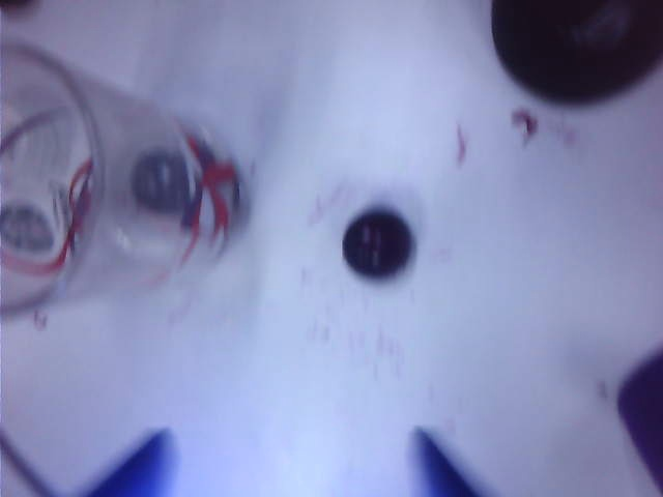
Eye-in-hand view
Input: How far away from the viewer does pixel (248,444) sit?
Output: Maybe 22 cm.
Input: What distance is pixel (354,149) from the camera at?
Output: 20 cm, roughly.
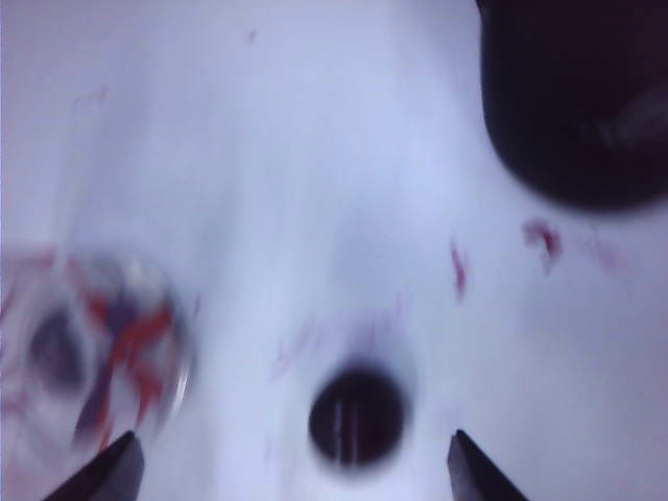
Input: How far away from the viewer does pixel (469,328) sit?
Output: Maybe 14 cm.
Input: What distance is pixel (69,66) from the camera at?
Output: 19 cm, roughly.
